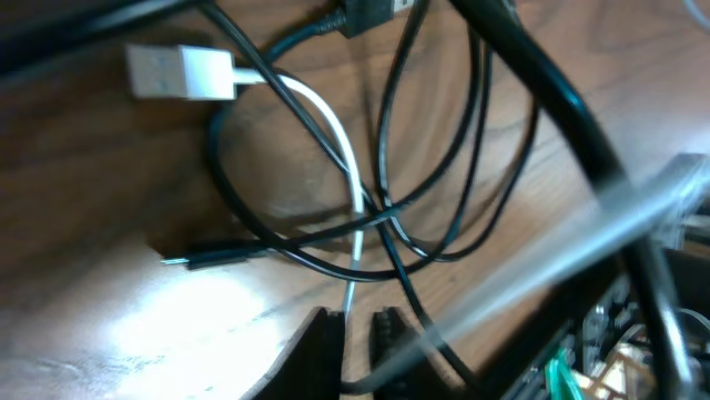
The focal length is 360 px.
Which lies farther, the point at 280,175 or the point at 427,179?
the point at 427,179

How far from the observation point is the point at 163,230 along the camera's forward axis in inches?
4.31

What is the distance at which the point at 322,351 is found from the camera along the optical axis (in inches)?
2.67

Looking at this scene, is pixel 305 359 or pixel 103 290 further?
pixel 103 290

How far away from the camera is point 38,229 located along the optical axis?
0.092 metres

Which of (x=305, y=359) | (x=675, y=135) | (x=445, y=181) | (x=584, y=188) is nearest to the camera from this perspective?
(x=305, y=359)

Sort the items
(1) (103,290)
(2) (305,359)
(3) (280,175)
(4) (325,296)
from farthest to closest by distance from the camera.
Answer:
(4) (325,296), (3) (280,175), (1) (103,290), (2) (305,359)

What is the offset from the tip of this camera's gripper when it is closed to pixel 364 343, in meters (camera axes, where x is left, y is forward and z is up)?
(-0.004, 0.074, -0.034)

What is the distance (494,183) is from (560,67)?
0.091 meters

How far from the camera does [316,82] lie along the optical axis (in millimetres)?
130

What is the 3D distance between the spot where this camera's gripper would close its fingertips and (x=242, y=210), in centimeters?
5.3

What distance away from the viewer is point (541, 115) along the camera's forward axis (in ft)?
0.731

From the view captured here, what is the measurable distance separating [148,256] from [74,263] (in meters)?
0.018

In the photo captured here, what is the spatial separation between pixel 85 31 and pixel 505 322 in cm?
26.0

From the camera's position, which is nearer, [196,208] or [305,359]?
[305,359]

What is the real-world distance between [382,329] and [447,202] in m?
0.116

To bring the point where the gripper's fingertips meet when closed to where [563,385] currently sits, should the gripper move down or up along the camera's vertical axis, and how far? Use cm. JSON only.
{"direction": "down", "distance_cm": 9.4}

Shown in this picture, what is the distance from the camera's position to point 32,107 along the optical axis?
8.7 centimetres

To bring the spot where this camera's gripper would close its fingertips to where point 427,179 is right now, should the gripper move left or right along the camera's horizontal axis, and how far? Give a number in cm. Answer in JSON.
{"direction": "right", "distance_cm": 3.3}

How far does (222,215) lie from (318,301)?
0.055 metres

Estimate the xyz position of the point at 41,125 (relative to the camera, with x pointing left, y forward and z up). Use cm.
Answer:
(7.9, 8.9, 1.9)

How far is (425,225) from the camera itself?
178 millimetres

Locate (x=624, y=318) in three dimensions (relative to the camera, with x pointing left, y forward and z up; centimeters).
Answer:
(-22.6, 30.2, -10.0)

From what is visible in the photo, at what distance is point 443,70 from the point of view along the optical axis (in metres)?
0.166

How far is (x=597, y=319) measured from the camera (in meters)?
0.271

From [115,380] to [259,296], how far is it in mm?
49

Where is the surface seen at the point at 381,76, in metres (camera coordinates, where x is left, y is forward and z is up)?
(-0.009, 0.146, 0.051)
